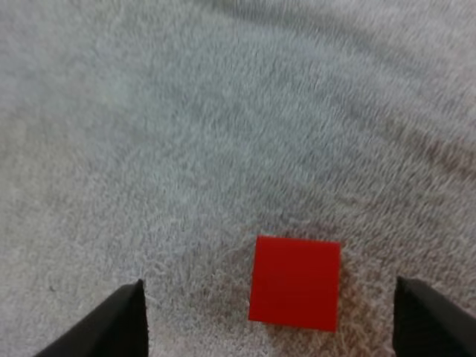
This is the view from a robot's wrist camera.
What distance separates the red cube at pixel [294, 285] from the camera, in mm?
Depth: 197 millimeters.
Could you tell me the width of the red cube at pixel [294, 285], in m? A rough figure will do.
Roughly 0.04 meters.
